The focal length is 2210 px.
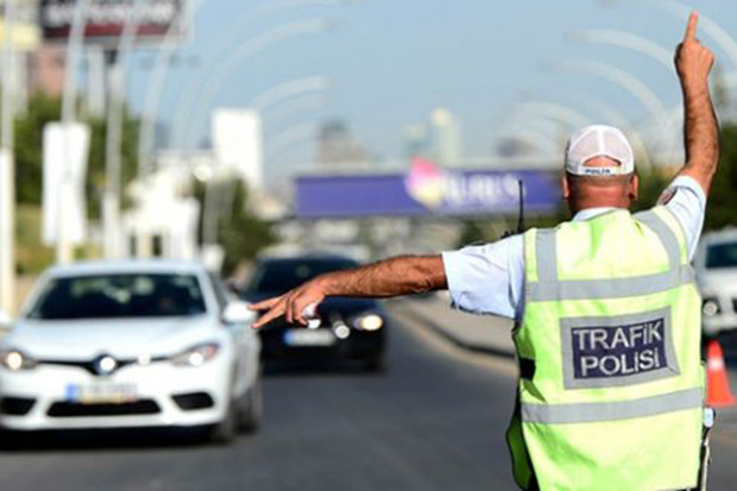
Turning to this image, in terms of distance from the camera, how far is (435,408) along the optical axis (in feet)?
68.2

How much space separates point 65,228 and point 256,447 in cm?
2410

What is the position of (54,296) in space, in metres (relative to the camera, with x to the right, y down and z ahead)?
(-2.45, 0.40, 17.20)

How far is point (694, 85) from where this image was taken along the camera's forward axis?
5.89m

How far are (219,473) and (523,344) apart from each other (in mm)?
8965

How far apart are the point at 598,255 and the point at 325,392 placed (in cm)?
1827

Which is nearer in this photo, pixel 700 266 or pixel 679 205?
pixel 679 205

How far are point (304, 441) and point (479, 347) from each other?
16.0 m

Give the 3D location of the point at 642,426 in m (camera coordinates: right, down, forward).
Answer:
(0.66, 0.44, 5.33)

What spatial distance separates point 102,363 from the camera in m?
15.8

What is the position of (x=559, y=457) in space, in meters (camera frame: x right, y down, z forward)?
(0.46, 0.51, 5.36)

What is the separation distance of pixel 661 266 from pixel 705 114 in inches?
25.0

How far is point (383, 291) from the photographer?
217 inches

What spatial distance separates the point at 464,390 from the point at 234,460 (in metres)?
8.42

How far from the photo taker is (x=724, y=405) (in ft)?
60.7

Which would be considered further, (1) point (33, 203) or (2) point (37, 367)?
(1) point (33, 203)

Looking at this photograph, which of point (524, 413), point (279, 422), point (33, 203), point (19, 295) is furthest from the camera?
point (33, 203)

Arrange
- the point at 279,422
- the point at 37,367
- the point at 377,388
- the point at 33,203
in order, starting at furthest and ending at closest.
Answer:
the point at 33,203 → the point at 377,388 → the point at 279,422 → the point at 37,367

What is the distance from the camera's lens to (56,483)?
13.8 meters

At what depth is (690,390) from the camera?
5402 millimetres

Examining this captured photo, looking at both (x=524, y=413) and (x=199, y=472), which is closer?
(x=524, y=413)

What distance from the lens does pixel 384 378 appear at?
26641 millimetres

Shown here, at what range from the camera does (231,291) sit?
20.7 meters
